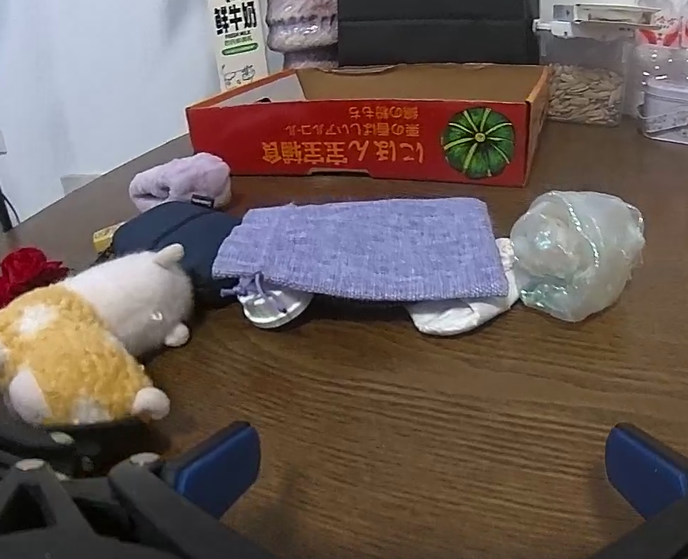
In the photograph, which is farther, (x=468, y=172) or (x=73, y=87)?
(x=73, y=87)

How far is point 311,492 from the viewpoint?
0.179 meters

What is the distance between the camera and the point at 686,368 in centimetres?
20.0

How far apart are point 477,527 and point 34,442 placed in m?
0.146

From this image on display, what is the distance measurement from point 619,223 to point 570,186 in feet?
0.622

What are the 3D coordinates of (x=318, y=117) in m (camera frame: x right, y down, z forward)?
(-0.025, -0.137, 0.438)

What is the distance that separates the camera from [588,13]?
474mm

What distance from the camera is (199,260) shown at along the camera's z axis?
0.963 ft

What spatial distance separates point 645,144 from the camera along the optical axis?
49.1 centimetres

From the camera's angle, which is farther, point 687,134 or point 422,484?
point 687,134

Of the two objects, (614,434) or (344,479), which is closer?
(614,434)

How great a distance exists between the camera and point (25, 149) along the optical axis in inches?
53.06

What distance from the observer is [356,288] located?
0.814 ft

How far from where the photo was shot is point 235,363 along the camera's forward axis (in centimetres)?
25.0

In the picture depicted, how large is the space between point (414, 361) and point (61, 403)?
0.496ft

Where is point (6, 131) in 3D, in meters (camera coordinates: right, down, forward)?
(-1.074, -0.459, 1.366)

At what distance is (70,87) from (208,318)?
1158 mm
